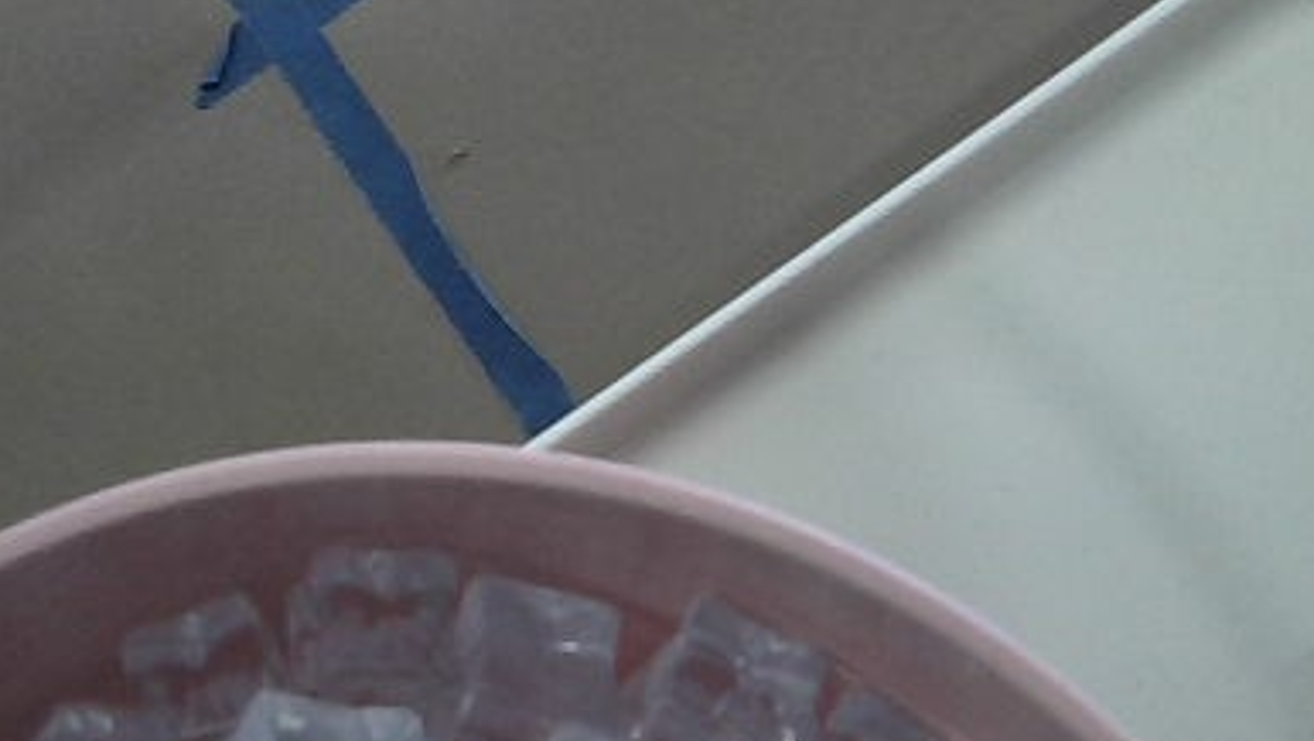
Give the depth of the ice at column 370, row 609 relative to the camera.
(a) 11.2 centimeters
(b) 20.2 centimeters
(b)
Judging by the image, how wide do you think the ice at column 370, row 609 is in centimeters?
2.1 centimeters.
